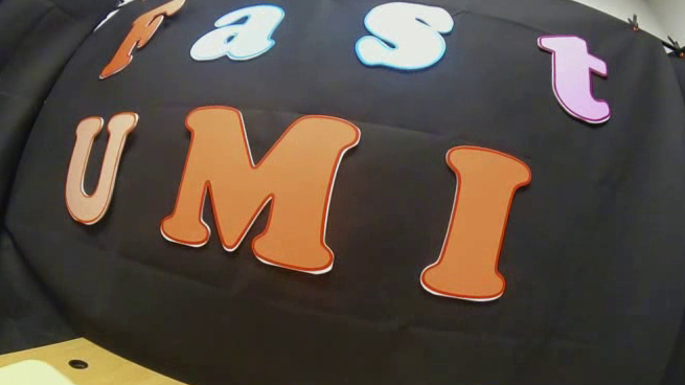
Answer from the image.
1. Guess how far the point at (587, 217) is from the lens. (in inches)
19.7 inches
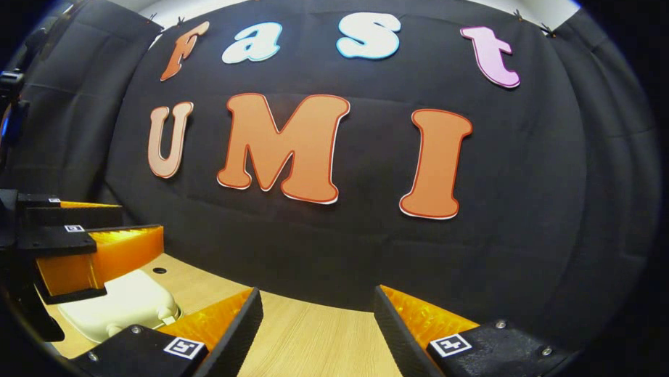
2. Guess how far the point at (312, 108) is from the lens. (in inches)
24.3 inches
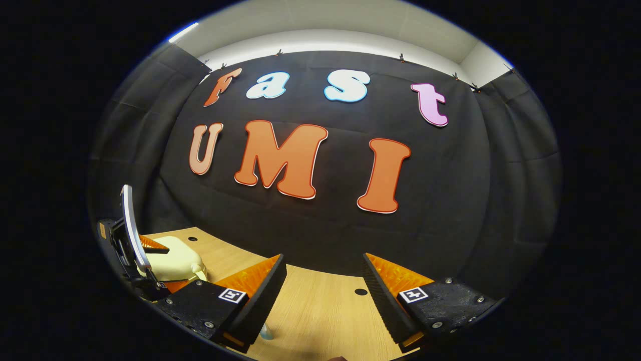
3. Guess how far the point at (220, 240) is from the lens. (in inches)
27.2 inches
